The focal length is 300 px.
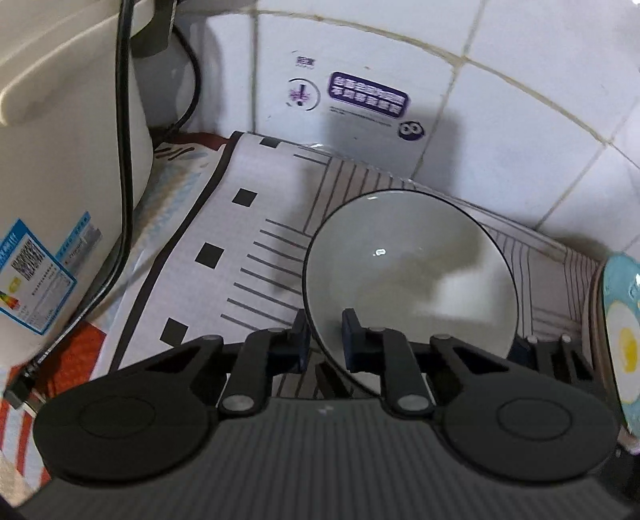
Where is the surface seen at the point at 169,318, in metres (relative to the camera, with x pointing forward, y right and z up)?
(0.165, -0.094, -0.037)

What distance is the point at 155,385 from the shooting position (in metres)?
0.063

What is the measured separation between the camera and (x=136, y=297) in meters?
0.168

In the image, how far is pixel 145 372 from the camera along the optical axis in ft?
0.220

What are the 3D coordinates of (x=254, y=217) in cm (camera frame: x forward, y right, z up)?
(20.6, -4.8, 2.9)

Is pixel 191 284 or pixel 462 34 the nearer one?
pixel 462 34

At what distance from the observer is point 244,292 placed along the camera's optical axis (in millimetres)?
180

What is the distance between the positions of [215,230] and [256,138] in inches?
3.55

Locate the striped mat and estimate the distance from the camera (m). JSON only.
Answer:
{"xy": [248, 240], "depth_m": 0.197}

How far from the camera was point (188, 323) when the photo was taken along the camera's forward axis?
0.543 ft

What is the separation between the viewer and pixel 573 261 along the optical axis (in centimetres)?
22.7

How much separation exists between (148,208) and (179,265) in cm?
6.0

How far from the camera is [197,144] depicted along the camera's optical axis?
23.7 centimetres

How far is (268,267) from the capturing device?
190mm

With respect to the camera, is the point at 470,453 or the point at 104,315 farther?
the point at 104,315

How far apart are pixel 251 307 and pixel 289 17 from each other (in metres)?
0.183

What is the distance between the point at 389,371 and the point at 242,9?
0.683ft

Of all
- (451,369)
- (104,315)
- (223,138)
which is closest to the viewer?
(451,369)
